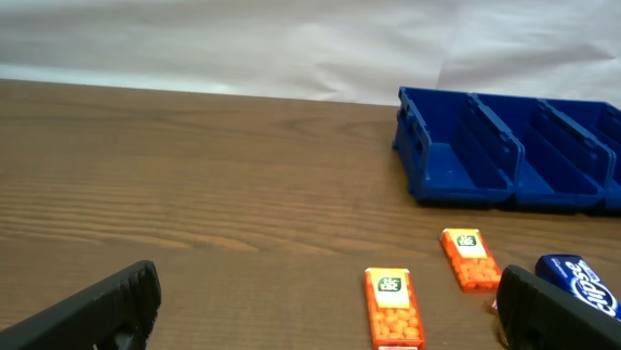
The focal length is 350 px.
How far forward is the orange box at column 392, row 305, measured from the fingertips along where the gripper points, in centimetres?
13
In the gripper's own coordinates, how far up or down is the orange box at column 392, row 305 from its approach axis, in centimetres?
down: 15
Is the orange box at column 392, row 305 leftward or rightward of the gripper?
right
